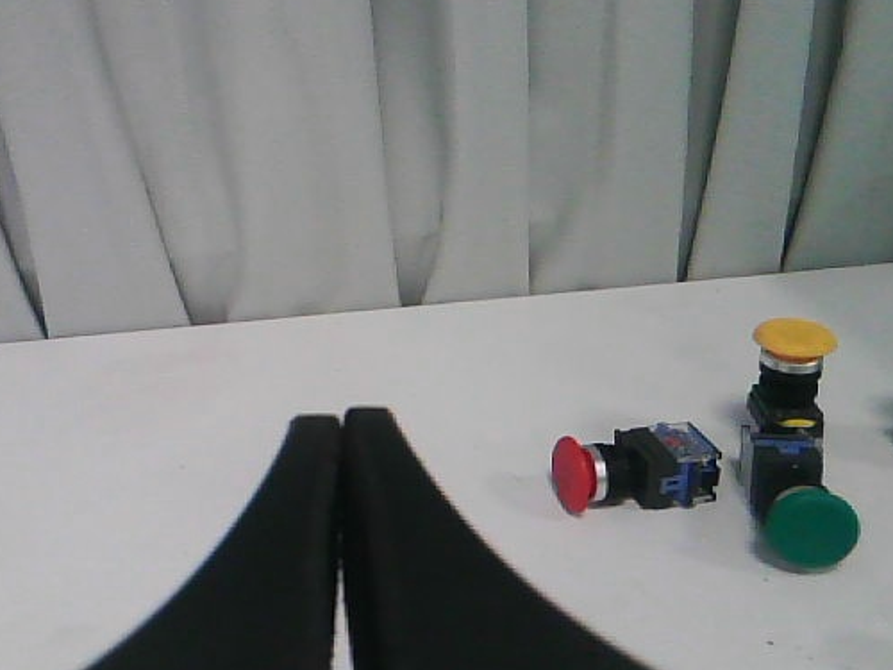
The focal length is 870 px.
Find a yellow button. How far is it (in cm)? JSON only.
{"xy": [795, 338], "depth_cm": 44.0}
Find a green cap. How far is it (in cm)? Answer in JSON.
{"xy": [813, 529], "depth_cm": 38.3}
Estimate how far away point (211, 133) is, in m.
0.614
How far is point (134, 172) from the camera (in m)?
0.617
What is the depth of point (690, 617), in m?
0.375
